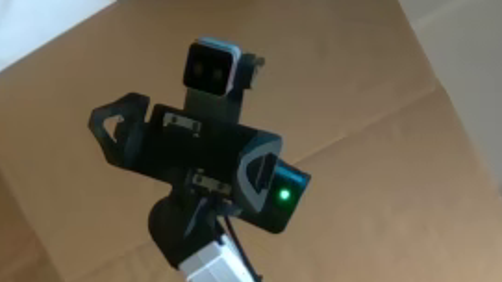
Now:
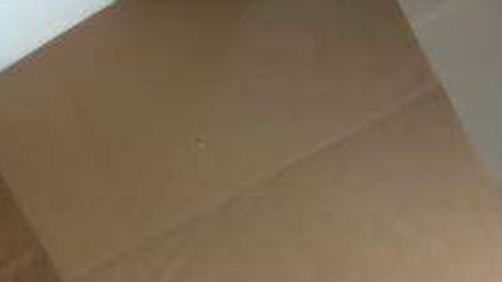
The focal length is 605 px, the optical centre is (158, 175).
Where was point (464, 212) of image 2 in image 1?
[464, 213]
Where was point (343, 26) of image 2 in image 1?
[344, 27]
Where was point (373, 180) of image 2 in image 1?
[373, 181]
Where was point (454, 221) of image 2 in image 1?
[455, 222]
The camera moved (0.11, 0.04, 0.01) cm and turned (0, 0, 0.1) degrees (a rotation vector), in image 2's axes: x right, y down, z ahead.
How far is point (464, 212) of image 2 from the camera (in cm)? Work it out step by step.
Match in image 1: (464, 213)
Lens distortion: small
Without the rotation = (464, 213) rotated by (0, 0, -0.1) degrees = (464, 212)
Disparity in x = 464 - 464 = 0 px, too small to triangulate
Depth by eye ~ 103.7 cm
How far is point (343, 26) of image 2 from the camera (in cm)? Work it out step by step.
Match in image 1: (344, 27)
Lens distortion: small
Without the rotation = (344, 27) rotated by (0, 0, -0.1) degrees = (344, 27)
Disparity in x = 344 - 343 = 1 px, too small to triangulate
Depth by eye ~ 101.5 cm
